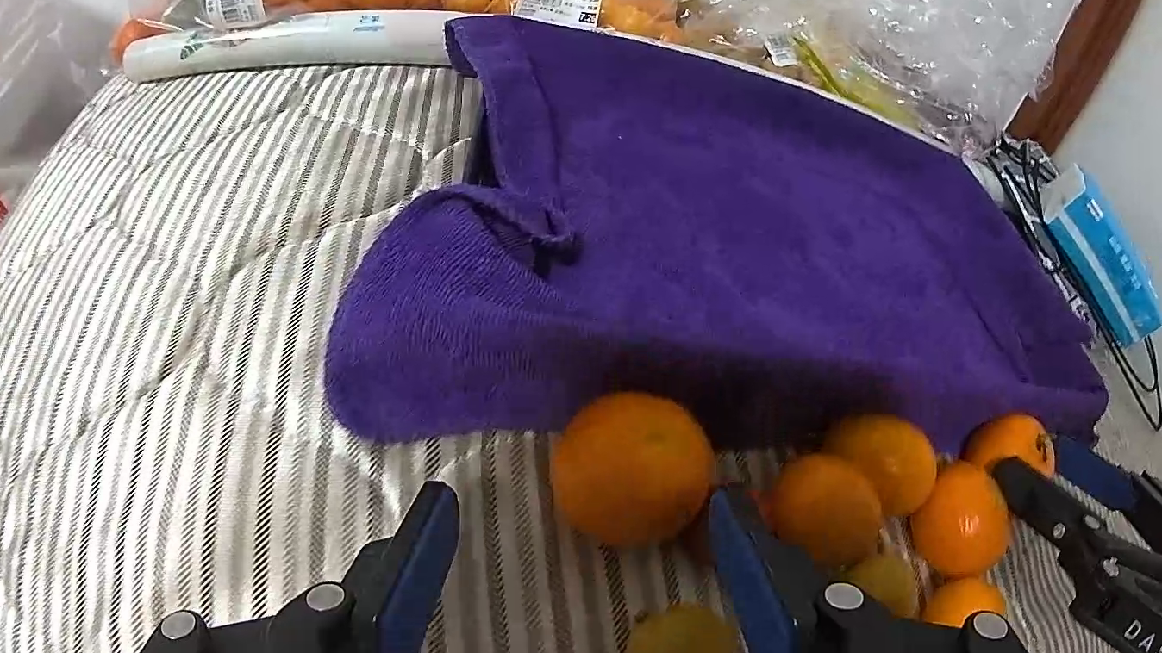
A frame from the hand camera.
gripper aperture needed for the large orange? About 0.040m.
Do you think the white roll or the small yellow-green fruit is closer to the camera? The small yellow-green fruit.
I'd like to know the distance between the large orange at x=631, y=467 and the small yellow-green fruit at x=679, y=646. About 0.044m.
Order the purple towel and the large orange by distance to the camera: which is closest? The large orange.
